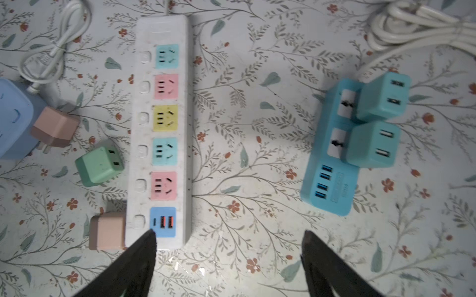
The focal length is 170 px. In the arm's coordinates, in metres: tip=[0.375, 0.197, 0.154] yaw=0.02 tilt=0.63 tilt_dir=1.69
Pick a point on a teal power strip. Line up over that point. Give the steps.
Teal power strip: pixel (329, 183)
Spot straight below the gripper: (234, 200)
Offset right in the picture ~ 0.116 m
Offset up in the picture ~ 0.025 m
Picture right, in the arm's axes = (cos(yaw), sin(yaw)) = (cos(0.02), sin(0.02)) = (1.000, 0.020)
Picture up, in the arm's axes = (-sin(yaw), cos(yaw)) = (-0.020, 1.000)
Move = offset right * picture right + offset up * picture up = 0.116 * (1.000, 0.020) + 0.025 * (-0.020, 1.000) = (0.116, 0.027) m
Goal = tip + move = (0.375, 0.197) + (0.116, 0.027) = (0.491, 0.224) m
Distance to move = sqrt(0.116**2 + 0.027**2) = 0.119 m
Lined up before moving (within 0.02 m)? 0.119 >= 0.02, so no
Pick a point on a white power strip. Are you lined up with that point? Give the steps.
White power strip: pixel (159, 194)
Spot straight below the gripper: (234, 200)
Offset right in the picture ~ -0.096 m
Offset up in the picture ~ 0.010 m
Picture right, in the arm's axes = (cos(yaw), sin(yaw)) = (cos(0.02), sin(0.02)) = (1.000, 0.020)
Picture up, in the arm's axes = (-sin(yaw), cos(yaw)) = (-0.020, 1.000)
Move = offset right * picture right + offset up * picture up = -0.096 * (1.000, 0.020) + 0.010 * (-0.020, 1.000) = (-0.096, 0.008) m
Goal = tip + move = (0.375, 0.197) + (-0.096, 0.008) = (0.279, 0.205) m
Distance to move = sqrt((-0.096)**2 + 0.008**2) = 0.096 m
Lined up (within 0.02 m)? 0.096 >= 0.02, so no
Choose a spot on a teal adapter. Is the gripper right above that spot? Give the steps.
Teal adapter: pixel (372, 144)
Spot straight below the gripper: (234, 200)
Offset right in the picture ~ 0.134 m
Offset up in the picture ~ 0.060 m
Picture right, in the arm's axes = (cos(yaw), sin(yaw)) = (cos(0.02), sin(0.02)) = (1.000, 0.020)
Picture up, in the arm's axes = (-sin(yaw), cos(yaw)) = (-0.020, 1.000)
Move = offset right * picture right + offset up * picture up = 0.134 * (1.000, 0.020) + 0.060 * (-0.020, 1.000) = (0.133, 0.063) m
Goal = tip + move = (0.375, 0.197) + (0.133, 0.063) = (0.508, 0.260) m
Distance to move = sqrt(0.133**2 + 0.063**2) = 0.147 m
Lined up (within 0.02 m)? 0.147 >= 0.02, so no
